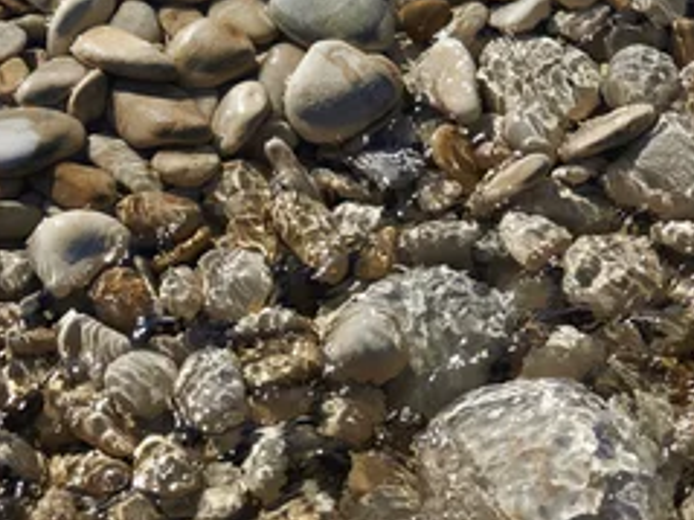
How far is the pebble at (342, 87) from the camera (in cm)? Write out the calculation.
Edge pixels: (283, 93), (403, 93)
Actual size ≈ 18.7 cm
Size in pixels = 403 - 283 = 120 px
Focal length ≈ 2150 px
Depth = focal length × actual size / size in pixels = 2150 × 18.7 / 120 = 335.0 cm
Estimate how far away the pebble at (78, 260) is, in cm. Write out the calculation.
Edge pixels: (27, 252), (127, 252)
Actual size ≈ 15.0 cm
Size in pixels = 127 - 27 = 100 px
Depth = focal length × actual size / size in pixels = 2150 × 15.0 / 100 = 322.5 cm
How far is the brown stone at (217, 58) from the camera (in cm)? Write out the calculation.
Edge pixels: (168, 53), (256, 53)
Actual size ≈ 13.8 cm
Size in pixels = 256 - 168 = 88 px
Depth = focal length × actual size / size in pixels = 2150 × 13.8 / 88 = 337.2 cm
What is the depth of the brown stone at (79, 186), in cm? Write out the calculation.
Edge pixels: (41, 185), (116, 187)
Actual size ≈ 11.5 cm
Size in pixels = √((116 - 41)² + (187 - 185)²) = 75 px
Depth = focal length × actual size / size in pixels = 2150 × 11.5 / 75 = 329.7 cm
